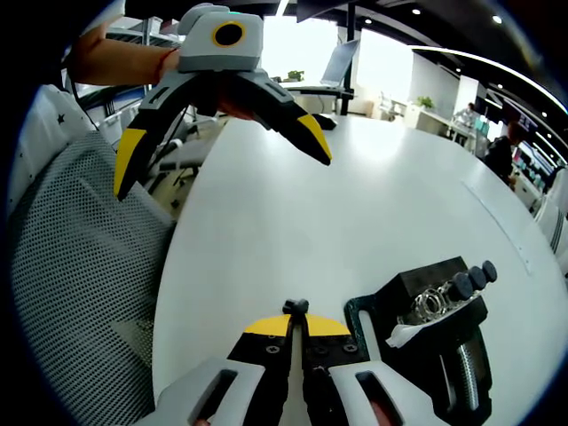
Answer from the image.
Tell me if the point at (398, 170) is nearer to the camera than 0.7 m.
yes
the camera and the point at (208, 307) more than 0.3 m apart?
no
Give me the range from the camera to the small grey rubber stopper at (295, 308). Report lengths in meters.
Maybe 0.125 m.
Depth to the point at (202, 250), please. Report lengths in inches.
Depth: 6.6 in.
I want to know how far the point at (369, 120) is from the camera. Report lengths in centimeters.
It's roughly 60.5 cm from the lens.
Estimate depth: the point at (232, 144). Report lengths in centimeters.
The point at (232, 144) sits about 36.0 cm away.
